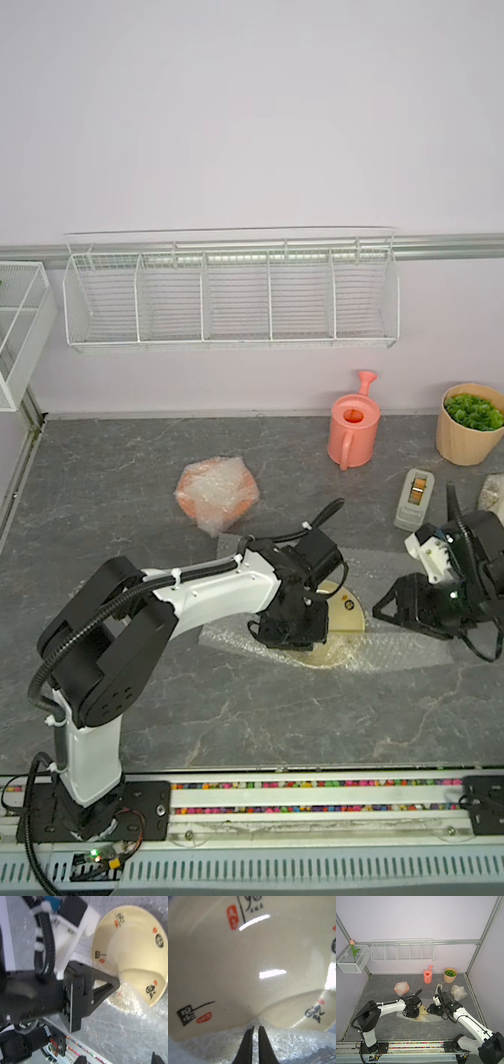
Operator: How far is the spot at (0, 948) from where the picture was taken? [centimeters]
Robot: Approximately 11.2 cm
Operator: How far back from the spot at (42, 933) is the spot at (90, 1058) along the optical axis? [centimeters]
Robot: Approximately 19.8 cm
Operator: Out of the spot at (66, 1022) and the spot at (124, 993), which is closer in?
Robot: The spot at (66, 1022)
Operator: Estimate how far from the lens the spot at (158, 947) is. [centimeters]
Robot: Approximately 18.3 cm
